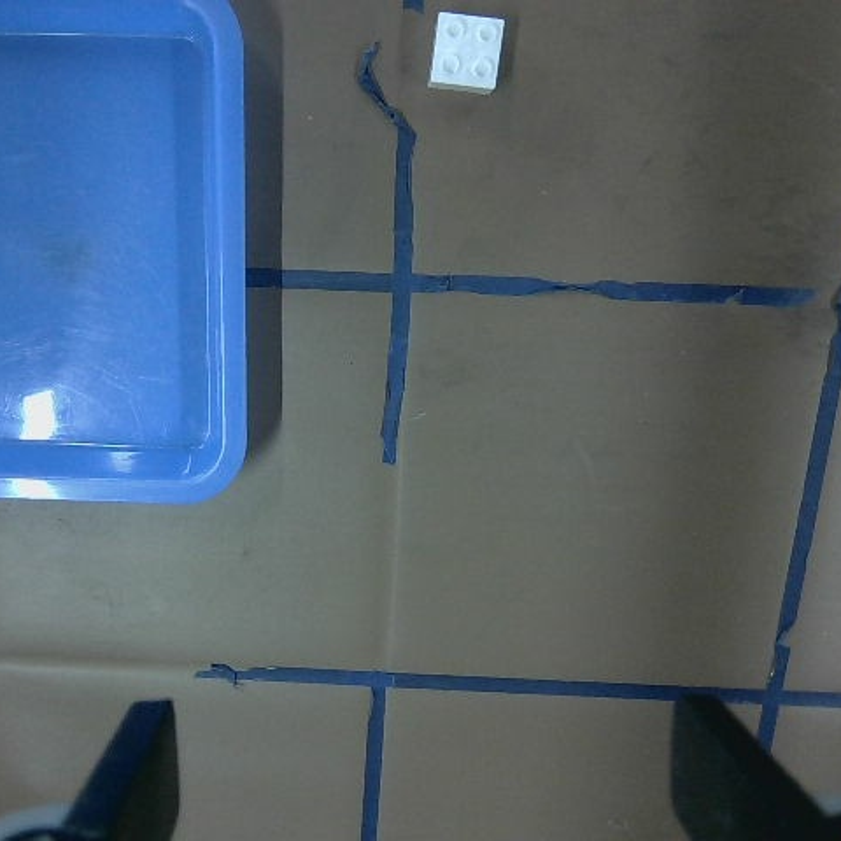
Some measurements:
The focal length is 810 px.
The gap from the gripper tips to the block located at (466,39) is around 33 centimeters.
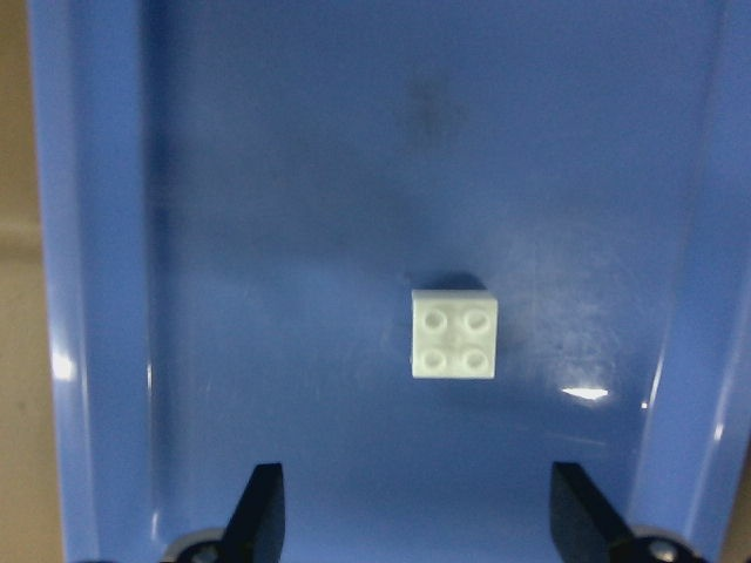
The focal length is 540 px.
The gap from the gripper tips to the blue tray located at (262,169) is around 15 centimeters.
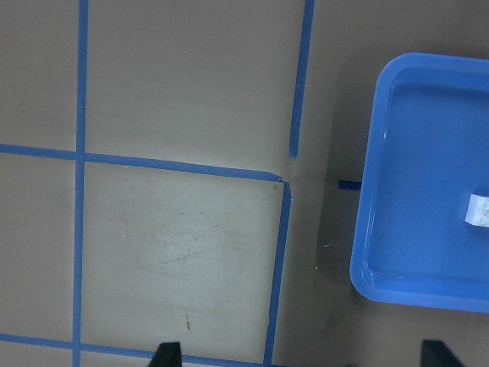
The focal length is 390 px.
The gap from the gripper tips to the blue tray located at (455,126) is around 36 centimeters.
